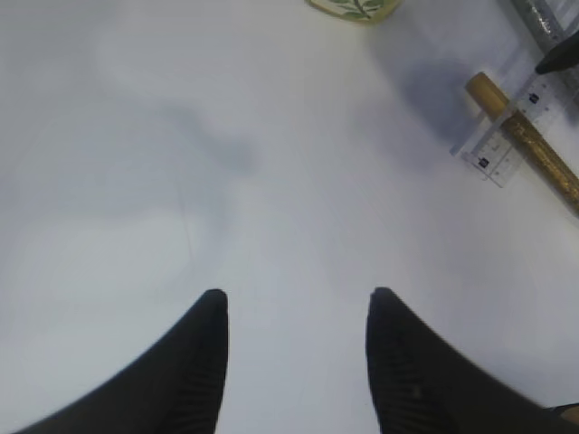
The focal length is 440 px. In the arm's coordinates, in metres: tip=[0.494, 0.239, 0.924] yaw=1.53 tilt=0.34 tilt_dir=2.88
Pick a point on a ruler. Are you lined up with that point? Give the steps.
Ruler: at (541, 99)
Going straight down, the gripper lands at: (274, 247)
Offset right in the image ≈ 0.157 m
Offset up in the image ≈ 0.090 m
Image right, in the arm's axes = (cos(yaw), sin(yaw)) = (cos(1.53), sin(1.53)) = (0.041, 0.999)
Image up, in the arm's axes = (-sin(yaw), cos(yaw)) = (-0.999, 0.041)
Move = offset right × image right + offset up × image up = 0.157 × (0.041, 0.999) + 0.090 × (-0.999, 0.041) = (-0.083, 0.161) m
Goal = tip + move = (0.494, 0.239) + (-0.083, 0.161) = (0.411, 0.400) m
Distance to move = √((-0.083)² + 0.161²) = 0.181 m
Lined up (within 0.02 m)? 0.181 ≥ 0.02, so no
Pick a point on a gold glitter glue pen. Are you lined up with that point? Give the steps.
Gold glitter glue pen: at (485, 92)
Going straight down, the gripper lands at: (274, 247)
Offset right in the image ≈ 0.120 m
Offset up in the image ≈ 0.092 m
Image right, in the arm's axes = (cos(yaw), sin(yaw)) = (cos(1.53), sin(1.53)) = (0.041, 0.999)
Image up, in the arm's axes = (-sin(yaw), cos(yaw)) = (-0.999, 0.041)
Move = offset right × image right + offset up × image up = 0.120 × (0.041, 0.999) + 0.092 × (-0.999, 0.041) = (-0.087, 0.124) m
Goal = tip + move = (0.494, 0.239) + (-0.087, 0.124) = (0.407, 0.363) m
Distance to move = √((-0.087)² + 0.124²) = 0.151 m
Lined up (within 0.02 m)? 0.151 ≥ 0.02, so no
